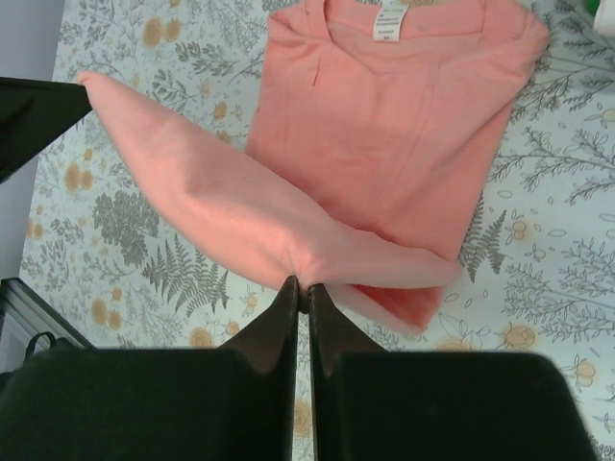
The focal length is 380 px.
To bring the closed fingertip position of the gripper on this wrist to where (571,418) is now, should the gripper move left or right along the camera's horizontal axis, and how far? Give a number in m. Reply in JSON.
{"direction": "right", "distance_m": 0.023}

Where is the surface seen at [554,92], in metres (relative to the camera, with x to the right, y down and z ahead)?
(0.179, -0.103, 0.271)

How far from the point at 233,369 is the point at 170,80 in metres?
0.520

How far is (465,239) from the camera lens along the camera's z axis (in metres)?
0.303

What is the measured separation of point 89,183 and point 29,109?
0.383 metres

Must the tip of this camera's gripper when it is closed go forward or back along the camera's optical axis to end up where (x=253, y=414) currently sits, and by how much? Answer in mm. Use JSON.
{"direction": "back", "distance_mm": 105}

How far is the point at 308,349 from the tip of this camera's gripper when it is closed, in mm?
72

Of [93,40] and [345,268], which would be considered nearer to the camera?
[345,268]

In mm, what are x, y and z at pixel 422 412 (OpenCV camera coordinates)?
(9, 14, 30)

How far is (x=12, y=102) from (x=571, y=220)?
371 millimetres

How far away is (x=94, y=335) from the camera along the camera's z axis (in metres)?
0.568

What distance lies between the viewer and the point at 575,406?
32mm

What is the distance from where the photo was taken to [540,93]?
0.904 feet

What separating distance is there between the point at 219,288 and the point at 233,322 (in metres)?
0.042

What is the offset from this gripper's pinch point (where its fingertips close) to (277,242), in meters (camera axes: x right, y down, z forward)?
(-0.011, -0.016, 0.005)

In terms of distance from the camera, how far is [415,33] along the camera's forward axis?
1.055 ft

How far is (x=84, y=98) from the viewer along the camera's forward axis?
0.239 m

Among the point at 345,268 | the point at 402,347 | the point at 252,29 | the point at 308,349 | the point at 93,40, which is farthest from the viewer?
the point at 93,40

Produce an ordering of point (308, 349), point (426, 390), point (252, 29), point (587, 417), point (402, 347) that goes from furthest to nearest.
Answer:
point (252, 29) > point (402, 347) > point (587, 417) > point (308, 349) > point (426, 390)

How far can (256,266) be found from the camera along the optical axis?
162mm

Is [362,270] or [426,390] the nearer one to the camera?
[426,390]

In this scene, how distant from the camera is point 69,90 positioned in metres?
0.235

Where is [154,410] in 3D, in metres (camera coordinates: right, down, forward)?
(-0.013, 0.014, 0.031)

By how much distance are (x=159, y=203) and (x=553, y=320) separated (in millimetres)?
278

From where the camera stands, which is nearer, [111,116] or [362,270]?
[362,270]

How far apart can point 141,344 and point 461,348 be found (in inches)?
16.19

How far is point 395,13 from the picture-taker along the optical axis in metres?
0.330
